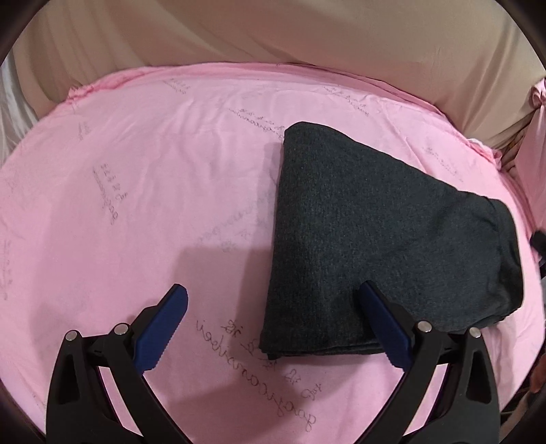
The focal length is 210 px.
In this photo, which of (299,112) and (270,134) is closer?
(270,134)

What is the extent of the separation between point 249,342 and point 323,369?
5.4 centimetres

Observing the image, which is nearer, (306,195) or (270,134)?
(306,195)

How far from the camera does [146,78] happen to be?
0.362 m

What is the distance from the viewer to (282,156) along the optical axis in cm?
23.2

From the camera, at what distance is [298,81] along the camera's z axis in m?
0.375

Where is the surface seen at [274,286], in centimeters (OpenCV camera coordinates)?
(0.3, 4.0, 13.0)

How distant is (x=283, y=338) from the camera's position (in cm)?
10.6

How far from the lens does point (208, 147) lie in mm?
229

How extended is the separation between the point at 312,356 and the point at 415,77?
0.568 m

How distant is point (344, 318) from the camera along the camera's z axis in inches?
4.09

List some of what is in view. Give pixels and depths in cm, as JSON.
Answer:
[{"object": "beige fabric wall", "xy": [307, 51], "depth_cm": 32.6}, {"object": "dark grey pants", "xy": [375, 239], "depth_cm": 13.8}, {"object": "pink sheet", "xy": [154, 188], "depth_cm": 18.6}]

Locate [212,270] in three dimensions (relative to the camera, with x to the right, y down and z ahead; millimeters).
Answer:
(-43, 34, 148)

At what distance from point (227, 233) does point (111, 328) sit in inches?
4.91

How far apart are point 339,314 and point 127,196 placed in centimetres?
21.3

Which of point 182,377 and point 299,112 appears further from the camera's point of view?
point 299,112

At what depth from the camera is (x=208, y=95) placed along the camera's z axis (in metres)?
0.319

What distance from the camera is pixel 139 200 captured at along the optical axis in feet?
0.578
